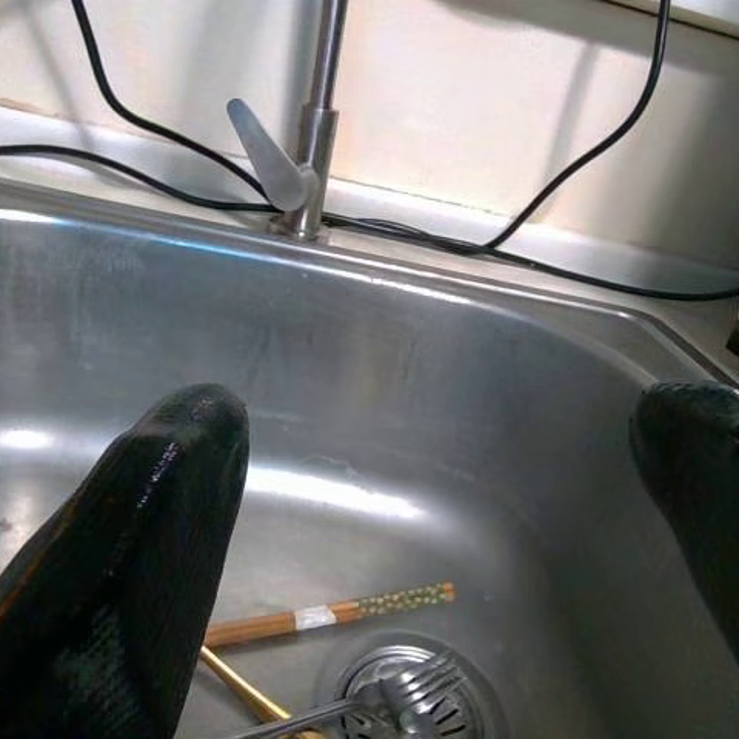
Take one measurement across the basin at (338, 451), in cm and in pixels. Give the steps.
True span ≈ 24.8 cm
Edges: (314, 701), (358, 254)
Span in the image = sqrt((358 - 314)^2 + (701 - 254)^2) = 449 px
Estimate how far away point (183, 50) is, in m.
0.45
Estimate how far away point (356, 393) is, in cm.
40.2
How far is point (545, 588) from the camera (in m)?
0.38
